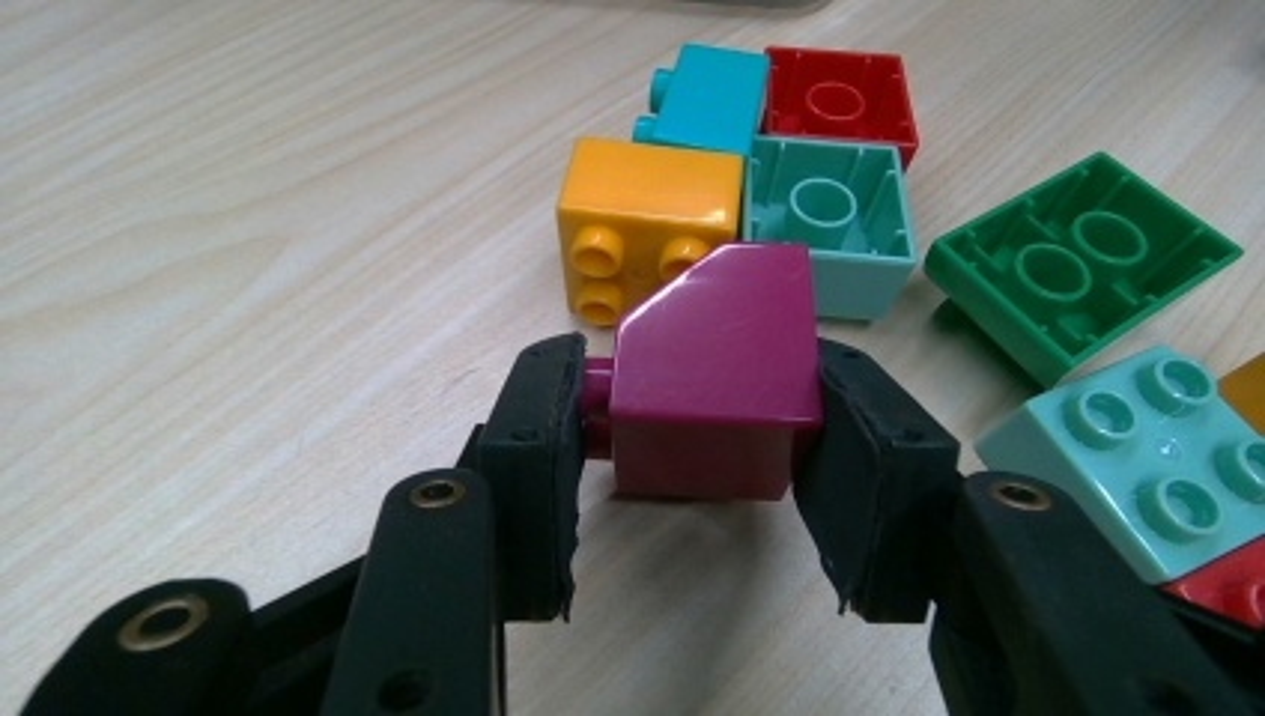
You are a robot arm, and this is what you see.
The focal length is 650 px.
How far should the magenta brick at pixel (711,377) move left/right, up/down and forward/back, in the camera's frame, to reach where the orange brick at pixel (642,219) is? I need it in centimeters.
Left: 0.9 centimetres / up: 2.7 centimetres / forward: 2.6 centimetres.
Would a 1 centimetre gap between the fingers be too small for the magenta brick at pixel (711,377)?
Yes.
